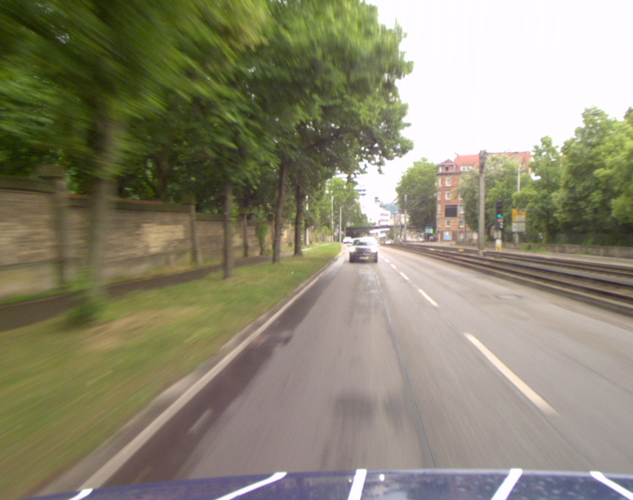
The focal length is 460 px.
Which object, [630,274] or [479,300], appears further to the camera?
[630,274]

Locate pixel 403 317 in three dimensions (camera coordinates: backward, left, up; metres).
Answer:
(-9.13, -1.81, -1.36)

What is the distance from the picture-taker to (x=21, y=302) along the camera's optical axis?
10.7 m

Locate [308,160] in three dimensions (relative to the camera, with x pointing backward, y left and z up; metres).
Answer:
(-20.85, 0.23, 4.07)

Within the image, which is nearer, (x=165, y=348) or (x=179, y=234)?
(x=165, y=348)

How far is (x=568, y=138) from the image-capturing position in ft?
127

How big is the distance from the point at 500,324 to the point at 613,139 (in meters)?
37.2

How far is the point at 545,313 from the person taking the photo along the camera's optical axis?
30.1ft

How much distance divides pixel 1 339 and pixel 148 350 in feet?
8.41

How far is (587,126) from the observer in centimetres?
3770

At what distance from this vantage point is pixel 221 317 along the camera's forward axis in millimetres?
8435

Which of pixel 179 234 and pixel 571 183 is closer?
pixel 179 234

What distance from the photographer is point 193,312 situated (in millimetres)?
9058

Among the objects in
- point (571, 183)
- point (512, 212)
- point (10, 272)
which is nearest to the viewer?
point (10, 272)

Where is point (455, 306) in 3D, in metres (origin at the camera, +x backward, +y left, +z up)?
(-10.44, -3.30, -1.30)

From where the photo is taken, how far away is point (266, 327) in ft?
26.7

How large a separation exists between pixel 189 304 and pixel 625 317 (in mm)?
8598

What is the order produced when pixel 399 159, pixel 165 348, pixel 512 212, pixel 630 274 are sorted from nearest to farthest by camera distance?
pixel 165 348, pixel 630 274, pixel 399 159, pixel 512 212

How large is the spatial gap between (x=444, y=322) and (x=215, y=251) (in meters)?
17.0

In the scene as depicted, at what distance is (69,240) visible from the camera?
39.1ft

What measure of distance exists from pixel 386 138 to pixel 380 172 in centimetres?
640

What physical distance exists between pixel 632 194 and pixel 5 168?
39.3 m

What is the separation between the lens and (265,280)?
1523cm
